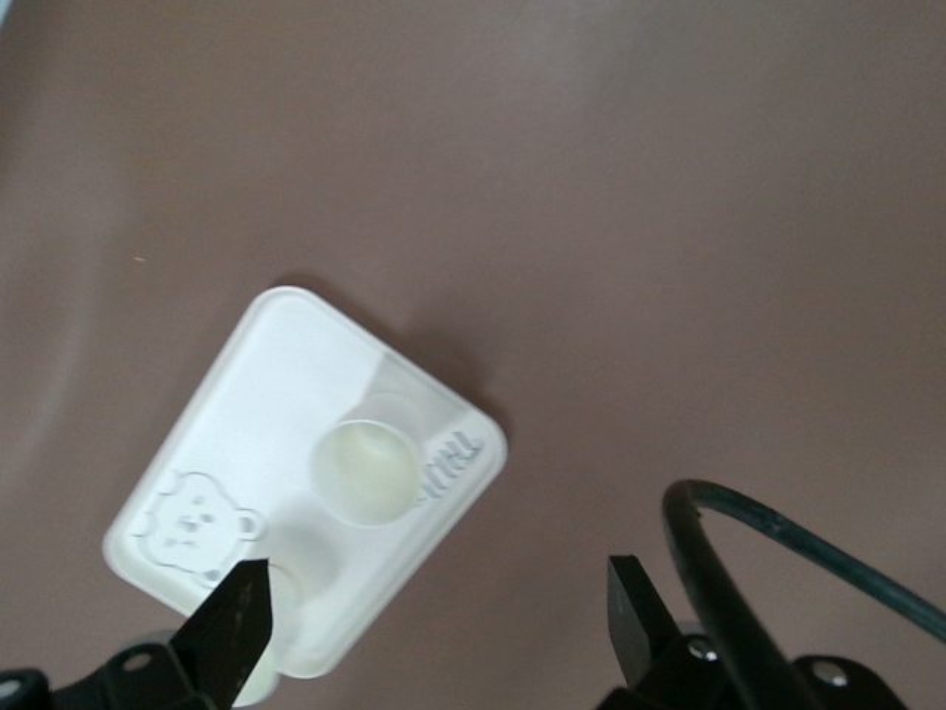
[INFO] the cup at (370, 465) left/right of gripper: left
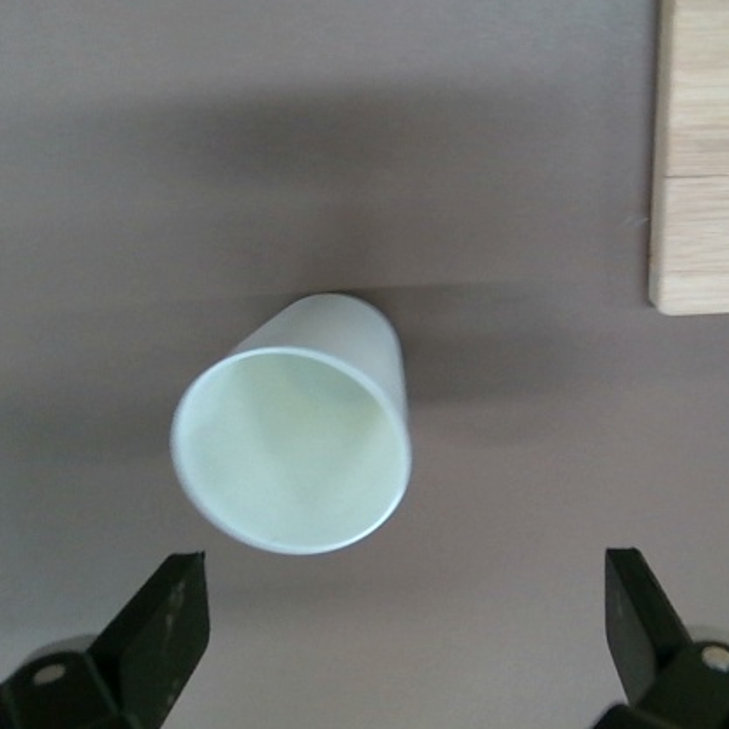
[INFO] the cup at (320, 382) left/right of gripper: left
